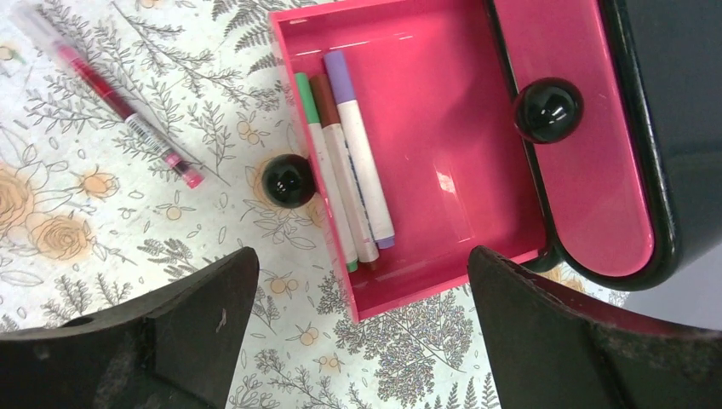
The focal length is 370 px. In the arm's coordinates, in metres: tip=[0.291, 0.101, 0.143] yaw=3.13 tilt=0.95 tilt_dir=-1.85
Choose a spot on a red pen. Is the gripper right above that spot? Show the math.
Red pen: pixel (28, 19)
Going straight down, the gripper lands at: (299, 237)
Offset right in the picture ≈ -0.167 m
Offset up in the picture ≈ 0.137 m
Picture right, in the arm's axes = (cos(yaw), sin(yaw)) = (cos(3.13), sin(3.13)) = (-1.000, 0.012)
Picture up, in the arm's axes = (-sin(yaw), cos(yaw)) = (-0.012, -1.000)
Move = offset right × picture right + offset up × picture up = -0.167 × (-1.000, 0.012) + 0.137 × (-0.012, -1.000) = (0.165, -0.139) m
Target = tip + move = (0.291, 0.101) + (0.165, -0.139) = (0.456, -0.038) m
Length of the move = √(0.165² + (-0.139)²) = 0.216 m
Lined up (within 0.02 m)? 0.216 ≥ 0.02, so no
